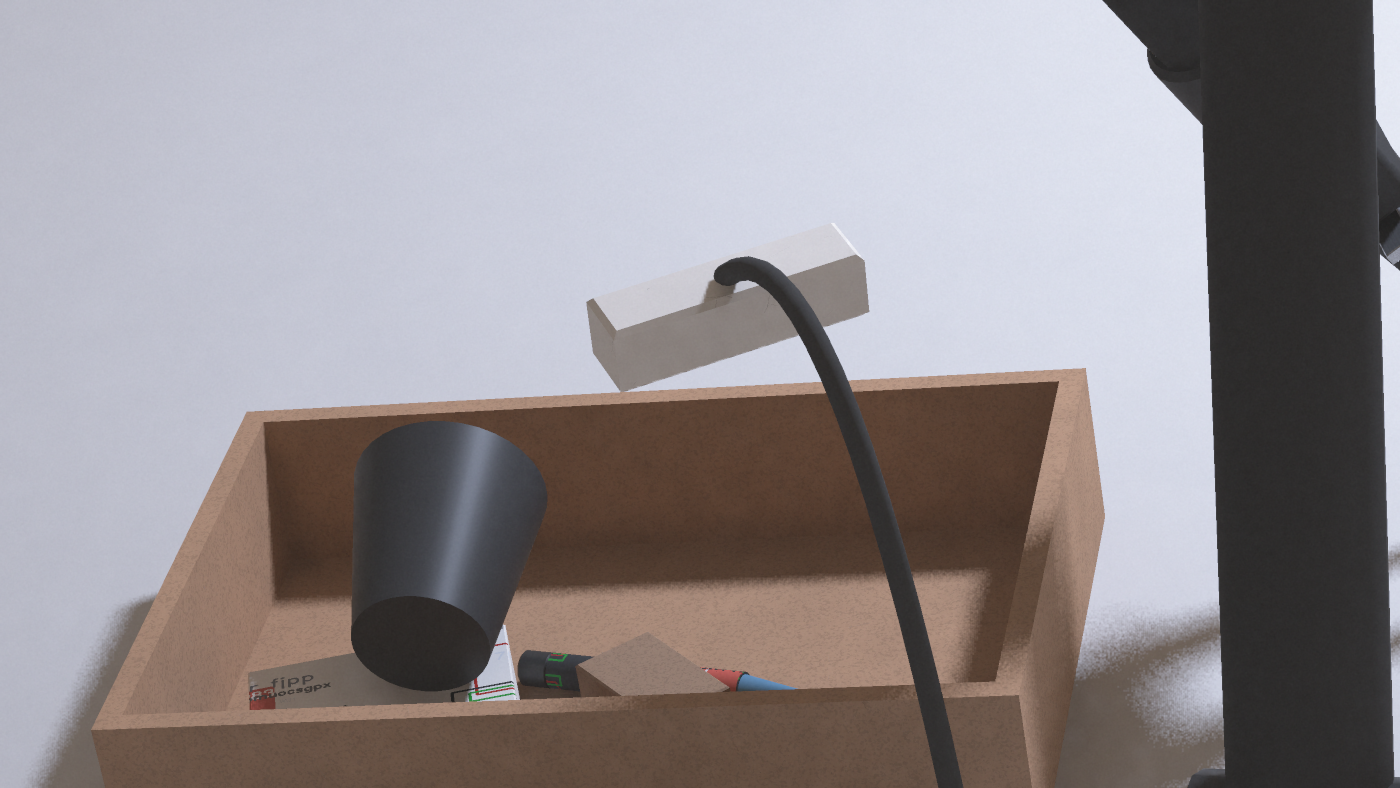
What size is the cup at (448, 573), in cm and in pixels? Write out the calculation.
Physical size ~ 11.2 cm
Edge pixels: (445, 689), (452, 422)
Size in pixels = sqrt((452 - 445)**2 + (689 - 422)**2) = 267 px
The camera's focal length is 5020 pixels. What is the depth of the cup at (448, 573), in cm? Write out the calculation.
Depth = focal length * physical size / size in pixels = 5020 * 11.2 / 267 = 210.6 cm
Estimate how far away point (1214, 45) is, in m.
1.70
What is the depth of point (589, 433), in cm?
221.9
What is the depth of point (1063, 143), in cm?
253.9
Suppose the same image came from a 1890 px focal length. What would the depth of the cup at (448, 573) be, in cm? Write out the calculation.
Depth = focal length * physical size / size in pixels = 1890 * 11.2 / 267 = 79.3 cm
